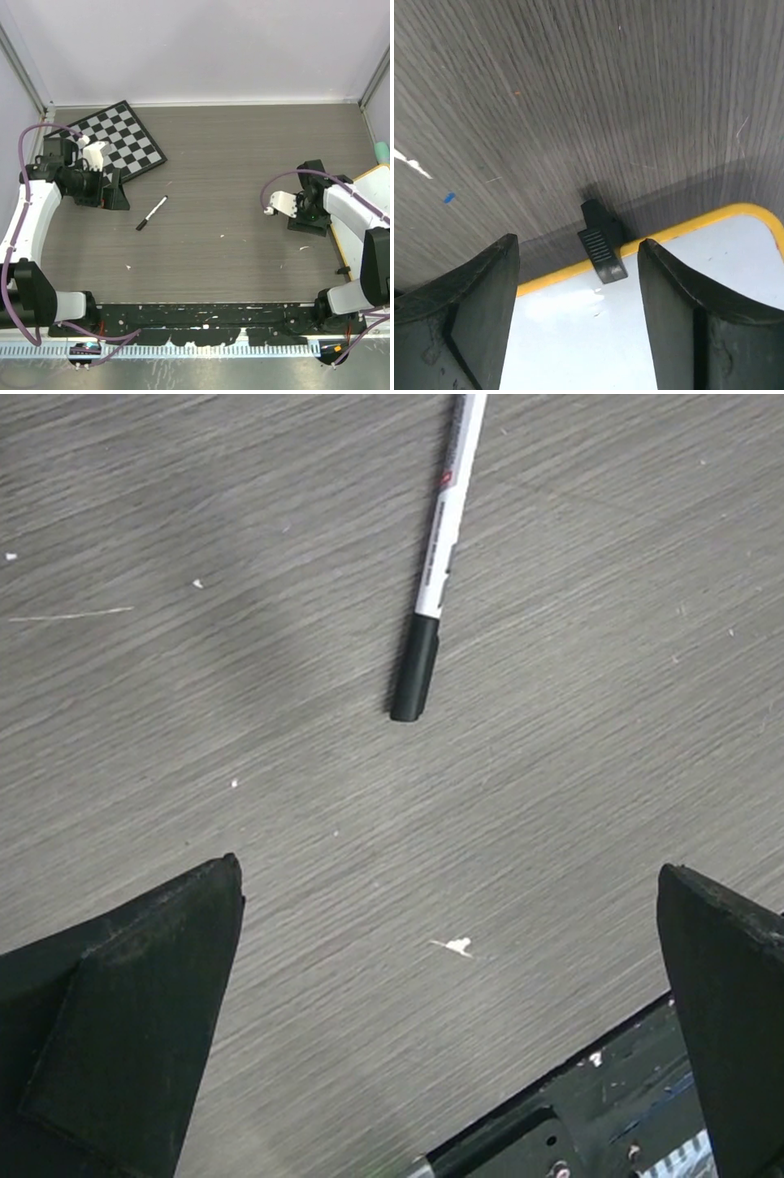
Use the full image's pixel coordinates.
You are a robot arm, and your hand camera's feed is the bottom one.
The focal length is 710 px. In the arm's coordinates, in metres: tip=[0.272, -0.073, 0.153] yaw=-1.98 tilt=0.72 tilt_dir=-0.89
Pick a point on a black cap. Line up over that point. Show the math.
Black cap: pixel (415, 670)
Where the gripper would land: (316, 752)
Error right in the image ≈ 0.038 m
Error up in the image ≈ 0.032 m
Image right, in the arm's axes = (cos(yaw), sin(yaw)) = (cos(-1.98), sin(-1.98)) = (-0.398, -0.917)
Image up, in the arm's axes = (-sin(yaw), cos(yaw)) = (0.917, -0.398)
Move = error right × image right + error up × image up = 0.038 × (-0.398, -0.917) + 0.032 × (0.917, -0.398) = (0.014, -0.048) m
Goal = tip + move = (0.272, -0.073) + (0.014, -0.048) = (0.286, -0.121) m
Length of the move = √(0.014² + (-0.048)²) = 0.050 m
Already lined up (within 0.02 m)? 0.050 ≥ 0.02, so no
